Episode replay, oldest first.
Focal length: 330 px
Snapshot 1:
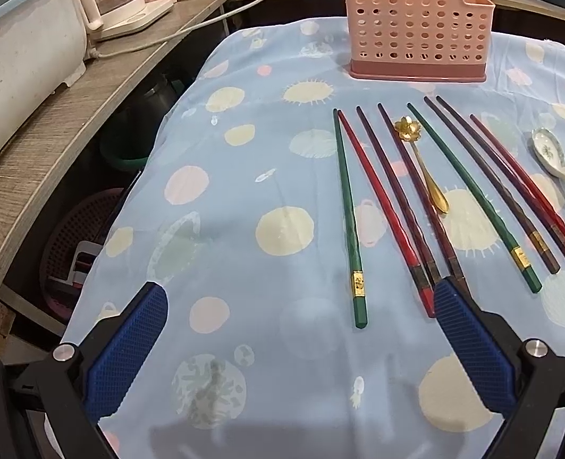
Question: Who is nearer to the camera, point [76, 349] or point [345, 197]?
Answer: point [76, 349]

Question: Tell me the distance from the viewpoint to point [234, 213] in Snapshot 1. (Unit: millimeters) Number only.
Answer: 276

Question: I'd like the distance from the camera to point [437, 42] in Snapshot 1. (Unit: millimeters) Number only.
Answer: 308

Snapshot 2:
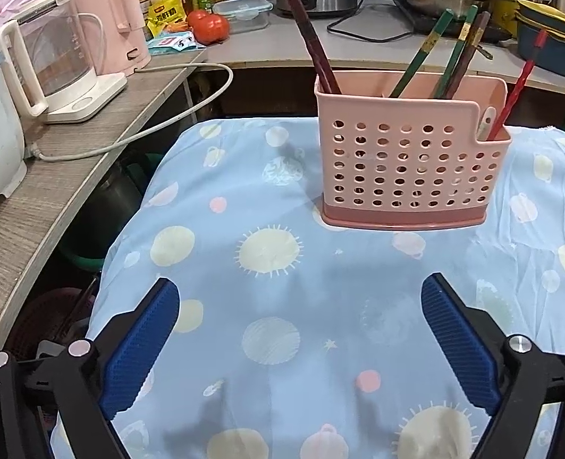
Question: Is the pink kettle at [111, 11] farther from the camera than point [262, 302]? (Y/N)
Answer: Y.

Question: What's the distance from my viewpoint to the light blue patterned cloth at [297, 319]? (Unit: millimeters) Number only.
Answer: 275

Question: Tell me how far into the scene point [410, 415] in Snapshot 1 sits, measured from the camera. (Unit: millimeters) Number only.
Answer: 162

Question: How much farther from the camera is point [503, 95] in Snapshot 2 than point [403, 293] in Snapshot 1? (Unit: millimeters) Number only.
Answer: 33

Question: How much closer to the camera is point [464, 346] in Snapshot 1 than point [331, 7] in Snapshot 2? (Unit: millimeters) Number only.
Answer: 641

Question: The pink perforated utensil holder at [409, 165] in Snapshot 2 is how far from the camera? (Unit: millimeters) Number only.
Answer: 268

